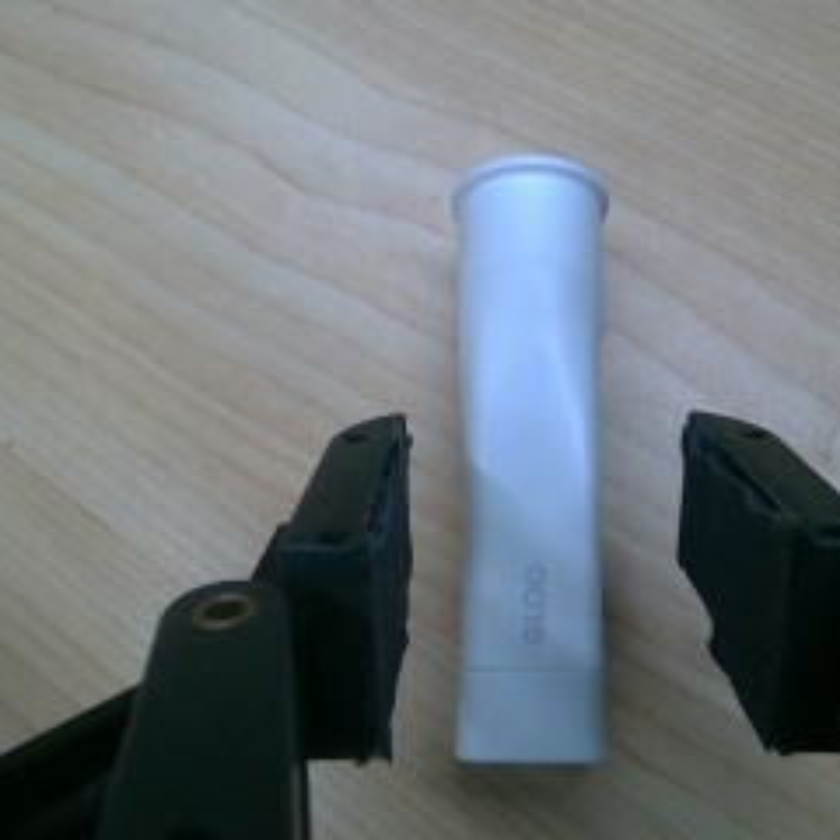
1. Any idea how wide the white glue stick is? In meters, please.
0.019
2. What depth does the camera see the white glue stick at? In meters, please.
0.109
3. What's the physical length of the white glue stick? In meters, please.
0.089
